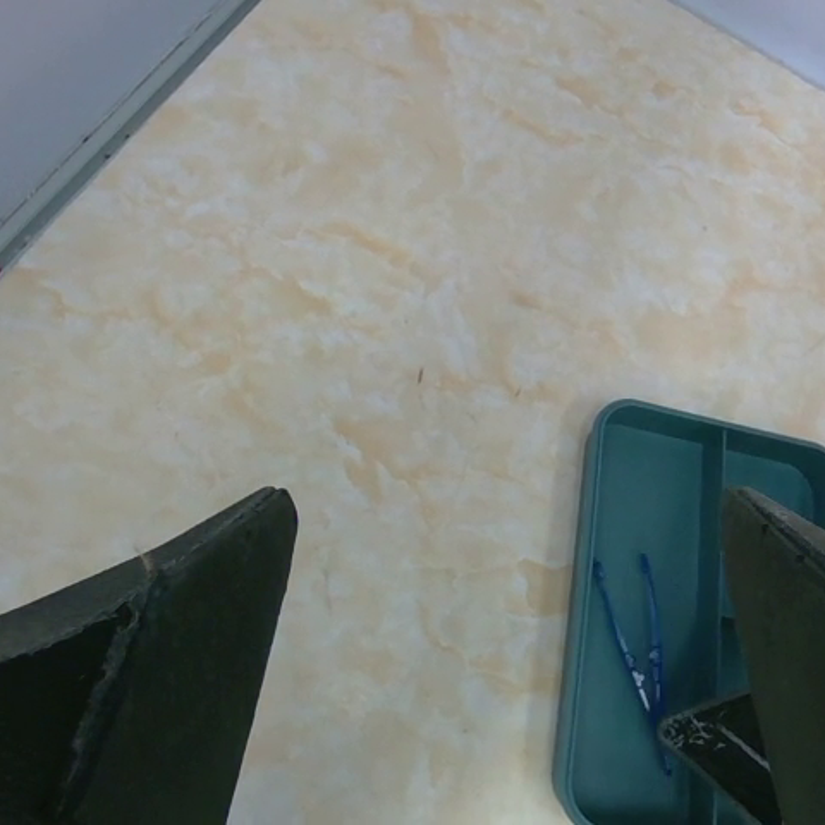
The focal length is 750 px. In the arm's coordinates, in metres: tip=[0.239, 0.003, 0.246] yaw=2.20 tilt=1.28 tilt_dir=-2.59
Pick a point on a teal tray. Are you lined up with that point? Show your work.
Teal tray: at (666, 459)
Going straight down, the gripper lands at: (380, 637)
Offset right in the picture ~ 0.157 m
Offset up in the picture ~ 0.103 m
Picture right, in the arm's axes = (cos(yaw), sin(yaw)) = (cos(2.20), sin(2.20)) = (-0.589, 0.808)
Picture up, in the arm's axes = (-sin(yaw), cos(yaw)) = (-0.808, -0.589)
Move = offset right * picture right + offset up * picture up = 0.157 * (-0.589, 0.808) + 0.103 * (-0.808, -0.589) = (-0.176, 0.066) m
New position = tip + move = (0.239, 0.003) + (-0.176, 0.066) = (0.063, 0.069) m
Distance to move = sqrt((-0.176)**2 + 0.066**2) = 0.188 m
Lined up (within 0.02 m)? 0.188 >= 0.02, so no
